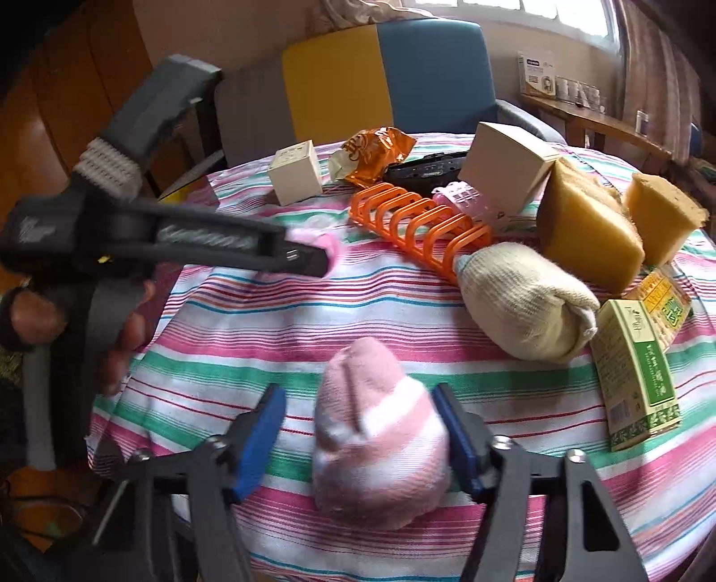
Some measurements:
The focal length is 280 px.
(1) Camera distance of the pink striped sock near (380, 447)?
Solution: Close to 7.8 centimeters.
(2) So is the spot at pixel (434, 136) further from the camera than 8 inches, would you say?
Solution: yes
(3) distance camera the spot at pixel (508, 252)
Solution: Looks like 12.5 centimeters.
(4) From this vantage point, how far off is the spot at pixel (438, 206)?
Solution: The depth is 20.1 centimeters.
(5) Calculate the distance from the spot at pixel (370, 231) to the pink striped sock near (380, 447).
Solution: approx 18.4 centimeters
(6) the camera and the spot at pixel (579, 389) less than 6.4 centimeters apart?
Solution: no
